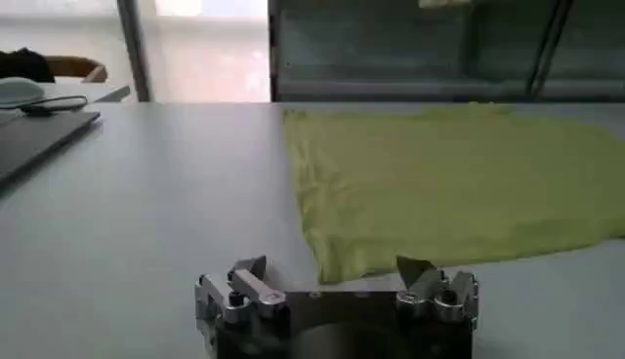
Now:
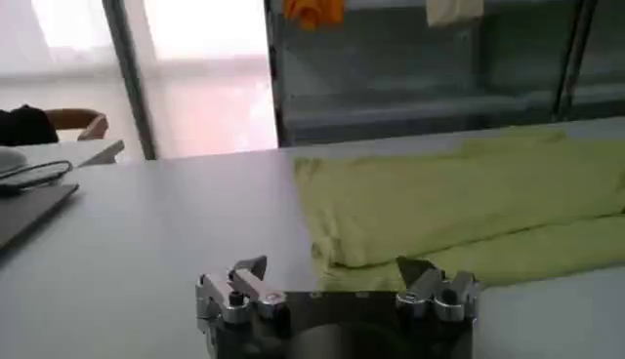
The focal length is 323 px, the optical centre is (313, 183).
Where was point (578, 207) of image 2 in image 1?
[493, 157]
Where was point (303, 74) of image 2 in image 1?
[300, 43]
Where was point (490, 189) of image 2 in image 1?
[434, 142]
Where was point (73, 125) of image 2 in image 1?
[72, 73]
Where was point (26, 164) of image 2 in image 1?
[45, 96]
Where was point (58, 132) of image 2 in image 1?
[56, 78]
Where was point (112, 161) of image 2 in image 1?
[120, 102]
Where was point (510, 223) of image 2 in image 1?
[438, 162]
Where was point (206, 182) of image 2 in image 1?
[207, 121]
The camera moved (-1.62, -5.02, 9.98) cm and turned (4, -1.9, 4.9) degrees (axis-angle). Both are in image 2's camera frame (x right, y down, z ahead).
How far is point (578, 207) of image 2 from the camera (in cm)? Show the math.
Same point in image 1: (493, 157)
Lens distortion: small
Without the rotation = (493, 157) rotated by (-4, 1.9, -4.9) degrees = (504, 163)
Disparity in x = 504 − 578 = -74 px
Pixels from centre = 504 − 313 = 191 px
Depth = (focal length × move right − pixels from centre × move ahead) / disparity = (323 × (-1.62) − 191 × 9.98) / (-74) = (-523.26 − 1906.18) / (-74) = -2429.44 / (-74) = 32.8 cm
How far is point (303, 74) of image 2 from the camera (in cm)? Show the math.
Same point in image 1: (300, 43)
Lens distortion: small
Without the rotation = (300, 43) rotated by (-4, 1.9, -4.9) degrees = (300, 70)
Disparity in y = 70 − 74 = -4 px, too small to triangulate
Estimated depth ≈ 139.0 cm
